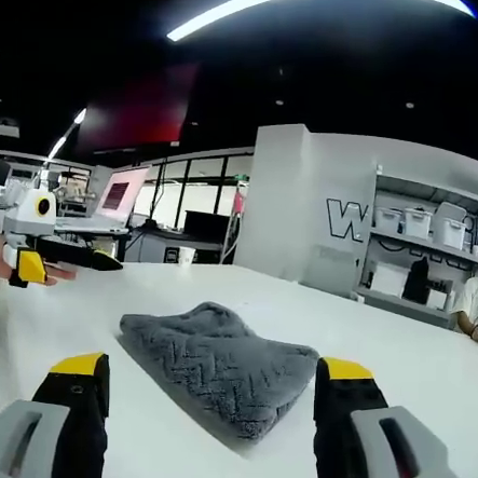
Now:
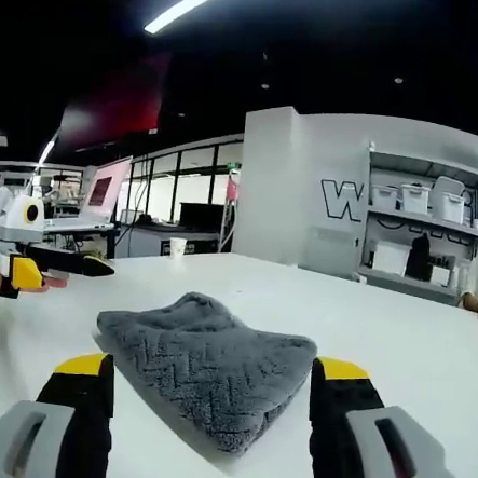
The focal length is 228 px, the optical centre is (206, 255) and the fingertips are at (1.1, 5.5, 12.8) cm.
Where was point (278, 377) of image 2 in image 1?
[289, 378]
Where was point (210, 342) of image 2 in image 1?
[232, 347]
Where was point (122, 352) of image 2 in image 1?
[148, 352]
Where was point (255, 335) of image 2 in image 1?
[266, 343]
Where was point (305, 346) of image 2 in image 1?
[309, 355]
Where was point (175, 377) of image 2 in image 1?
[202, 375]
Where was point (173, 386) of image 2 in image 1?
[200, 383]
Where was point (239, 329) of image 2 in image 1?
[251, 337]
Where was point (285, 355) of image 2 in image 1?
[294, 361]
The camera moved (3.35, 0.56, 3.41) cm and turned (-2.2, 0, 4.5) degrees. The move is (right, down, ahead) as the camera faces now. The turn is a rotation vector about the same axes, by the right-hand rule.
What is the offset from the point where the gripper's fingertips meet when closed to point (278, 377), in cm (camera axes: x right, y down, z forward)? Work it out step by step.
In image 1: (289, 378)
Lens distortion: too large to triangulate
Depth by eye ≈ 17.9 cm
Right of the camera ≈ 6.5 cm
Down from the camera ≈ 11.0 cm
Offset = (right, down, depth) − fingertips = (6.5, 11.0, 17.9) − (1.1, 5.5, 12.8) = (5.4, 5.5, 5.1) cm
Between the fingers? no
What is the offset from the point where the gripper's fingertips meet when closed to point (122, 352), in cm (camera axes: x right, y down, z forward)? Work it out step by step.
In image 1: (148, 352)
Lens distortion: too large to triangulate
Depth by eye ≈ 24.3 cm
Right of the camera ≈ -10.1 cm
Down from the camera ≈ 11.6 cm
Offset = (right, down, depth) − fingertips = (-10.1, 11.6, 24.3) − (1.1, 5.5, 12.8) = (-11.2, 6.1, 11.5) cm
Between the fingers? no
